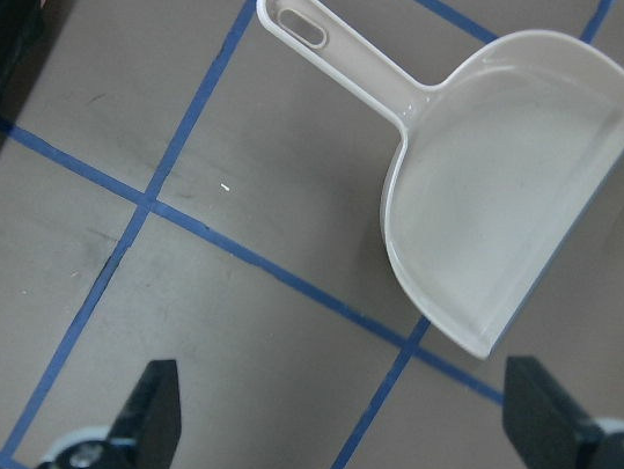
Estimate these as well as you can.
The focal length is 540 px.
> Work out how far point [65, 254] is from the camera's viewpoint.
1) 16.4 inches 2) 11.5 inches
1)
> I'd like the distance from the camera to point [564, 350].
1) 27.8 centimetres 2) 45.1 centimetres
2)
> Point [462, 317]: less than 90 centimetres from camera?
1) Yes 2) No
1)
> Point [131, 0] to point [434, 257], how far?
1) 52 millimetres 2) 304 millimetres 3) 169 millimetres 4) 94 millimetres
2)
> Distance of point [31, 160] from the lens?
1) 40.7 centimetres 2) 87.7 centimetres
1)
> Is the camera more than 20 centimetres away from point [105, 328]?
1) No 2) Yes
2)
